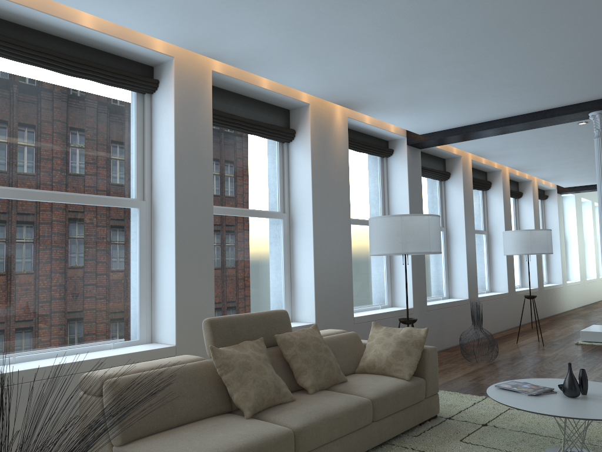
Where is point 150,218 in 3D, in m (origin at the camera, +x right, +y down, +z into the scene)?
(-1.26, -0.06, 4.37)

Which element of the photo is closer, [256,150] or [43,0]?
[43,0]

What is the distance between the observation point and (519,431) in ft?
12.6

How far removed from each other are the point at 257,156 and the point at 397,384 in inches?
108

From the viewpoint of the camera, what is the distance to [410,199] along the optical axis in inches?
281

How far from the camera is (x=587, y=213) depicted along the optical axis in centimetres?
1577

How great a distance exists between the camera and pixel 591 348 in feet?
24.3

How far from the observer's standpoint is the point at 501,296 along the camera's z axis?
9.51 metres

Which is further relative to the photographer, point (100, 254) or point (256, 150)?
point (256, 150)

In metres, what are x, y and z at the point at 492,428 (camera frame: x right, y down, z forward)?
(1.45, 1.53, 3.95)

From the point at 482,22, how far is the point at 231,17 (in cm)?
179

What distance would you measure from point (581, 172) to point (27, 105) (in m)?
10.2

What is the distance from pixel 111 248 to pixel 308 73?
7.48 feet

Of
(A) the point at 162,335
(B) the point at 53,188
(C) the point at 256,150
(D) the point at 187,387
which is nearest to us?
(D) the point at 187,387

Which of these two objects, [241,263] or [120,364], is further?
[241,263]

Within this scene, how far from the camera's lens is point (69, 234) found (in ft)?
12.6

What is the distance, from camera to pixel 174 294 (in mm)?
4127

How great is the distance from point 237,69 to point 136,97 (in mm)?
976

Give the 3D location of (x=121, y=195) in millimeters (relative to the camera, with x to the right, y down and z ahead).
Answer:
(-1457, -250, 4229)

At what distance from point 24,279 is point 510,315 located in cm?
862

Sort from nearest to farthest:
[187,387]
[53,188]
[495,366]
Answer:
[187,387] < [53,188] < [495,366]

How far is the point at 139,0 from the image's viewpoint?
3341 millimetres

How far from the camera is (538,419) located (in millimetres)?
4134
